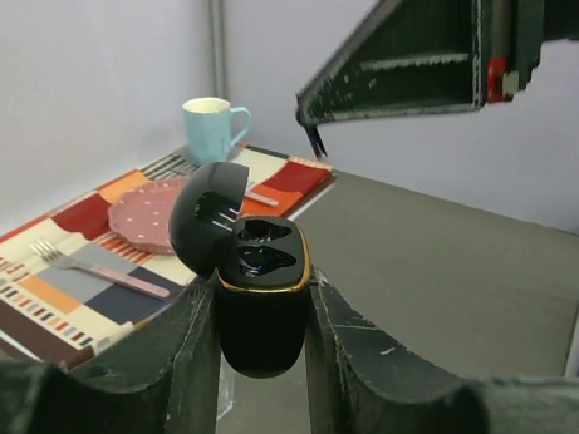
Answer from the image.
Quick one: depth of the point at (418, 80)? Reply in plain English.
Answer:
The depth is 23.2 cm.
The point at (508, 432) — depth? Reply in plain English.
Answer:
I'd say 3.1 cm.
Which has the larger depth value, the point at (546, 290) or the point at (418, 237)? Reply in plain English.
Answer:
The point at (418, 237) is farther.
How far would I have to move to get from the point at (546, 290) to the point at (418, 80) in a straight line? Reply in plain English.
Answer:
About 48.9 cm, straight-line.
